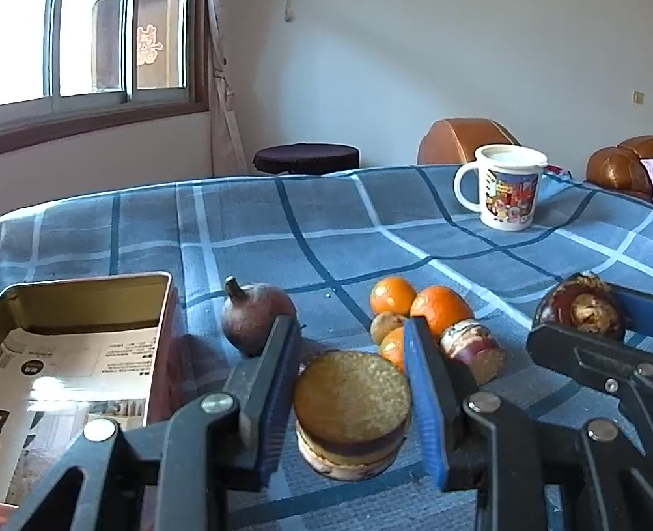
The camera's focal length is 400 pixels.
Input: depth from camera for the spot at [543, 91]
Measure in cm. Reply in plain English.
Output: Maybe 216cm.
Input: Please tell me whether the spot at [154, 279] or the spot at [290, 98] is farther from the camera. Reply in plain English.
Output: The spot at [290, 98] is more distant.
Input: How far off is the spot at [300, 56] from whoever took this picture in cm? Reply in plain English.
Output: About 234cm.
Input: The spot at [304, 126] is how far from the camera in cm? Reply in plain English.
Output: I'd estimate 254cm.
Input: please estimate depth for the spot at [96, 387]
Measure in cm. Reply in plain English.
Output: 22cm from the camera.
